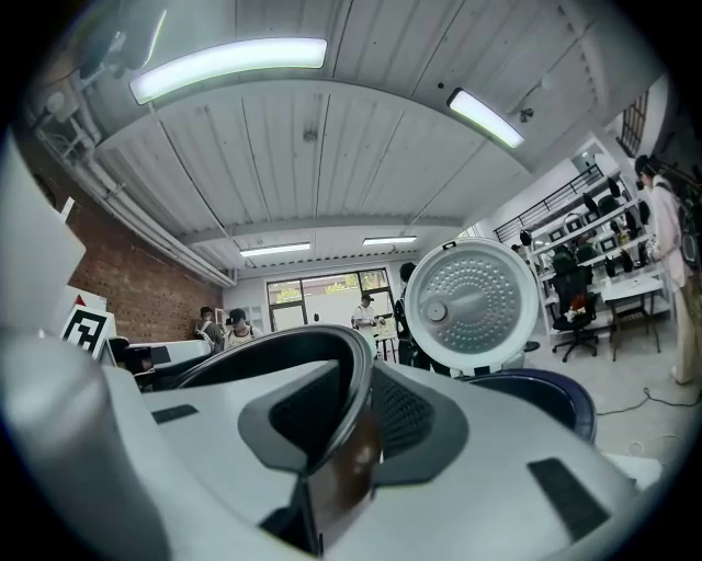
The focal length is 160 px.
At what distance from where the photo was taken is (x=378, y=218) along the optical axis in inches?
113.26

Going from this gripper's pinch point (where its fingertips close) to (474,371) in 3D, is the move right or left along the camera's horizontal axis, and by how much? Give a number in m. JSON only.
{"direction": "right", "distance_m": 0.237}

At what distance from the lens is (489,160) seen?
168.5cm

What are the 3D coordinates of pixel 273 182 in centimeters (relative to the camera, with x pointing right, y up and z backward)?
(-98.0, 118.6, -169.9)

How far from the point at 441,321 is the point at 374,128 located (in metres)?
1.893

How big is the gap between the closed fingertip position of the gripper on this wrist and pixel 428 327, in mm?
292

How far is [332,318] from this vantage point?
4.328m

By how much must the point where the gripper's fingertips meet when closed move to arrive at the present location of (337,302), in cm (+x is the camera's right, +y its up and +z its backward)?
(-48.1, -55.3, -435.2)

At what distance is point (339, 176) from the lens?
6.154 ft

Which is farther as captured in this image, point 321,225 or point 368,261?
point 368,261

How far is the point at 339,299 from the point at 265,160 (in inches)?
142.29

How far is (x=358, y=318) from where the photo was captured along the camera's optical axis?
3.069 meters

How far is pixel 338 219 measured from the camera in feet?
8.724

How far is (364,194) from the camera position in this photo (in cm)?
229.3

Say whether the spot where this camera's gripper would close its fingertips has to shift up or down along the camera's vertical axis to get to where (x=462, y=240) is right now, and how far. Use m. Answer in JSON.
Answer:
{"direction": "up", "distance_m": 0.137}

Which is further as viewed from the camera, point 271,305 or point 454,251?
point 271,305

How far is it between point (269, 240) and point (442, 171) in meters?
3.135

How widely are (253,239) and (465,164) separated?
367.3cm

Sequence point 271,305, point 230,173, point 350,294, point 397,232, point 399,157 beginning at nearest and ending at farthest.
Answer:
point 230,173
point 399,157
point 397,232
point 271,305
point 350,294

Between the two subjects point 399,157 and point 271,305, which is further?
point 271,305

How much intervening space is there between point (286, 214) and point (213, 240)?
124.9 cm

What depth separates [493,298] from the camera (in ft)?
0.876

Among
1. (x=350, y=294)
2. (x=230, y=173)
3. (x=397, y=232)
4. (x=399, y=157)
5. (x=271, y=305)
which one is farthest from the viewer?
(x=350, y=294)

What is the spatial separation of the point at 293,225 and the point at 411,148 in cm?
197.3

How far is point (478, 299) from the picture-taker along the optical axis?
11.20 inches

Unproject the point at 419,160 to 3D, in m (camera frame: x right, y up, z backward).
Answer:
(0.825, 1.548, -1.769)

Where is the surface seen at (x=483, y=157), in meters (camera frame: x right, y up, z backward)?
(1.804, 1.748, -1.649)
